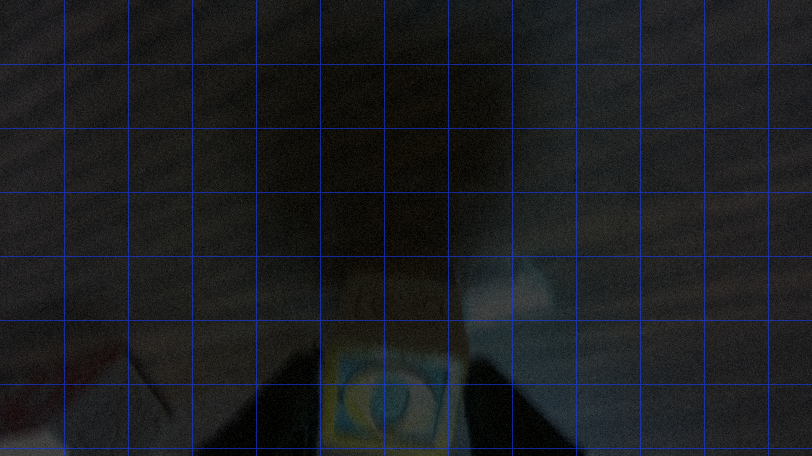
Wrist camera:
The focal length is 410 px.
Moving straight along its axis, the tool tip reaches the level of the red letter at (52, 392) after 1.3 centimeters.
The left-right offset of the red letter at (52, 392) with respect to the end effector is 9.9 centimeters to the left.
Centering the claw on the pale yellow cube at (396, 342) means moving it 0.1 centimeters to the left and 1.2 centimeters up.
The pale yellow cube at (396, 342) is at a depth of 8.8 centimeters.
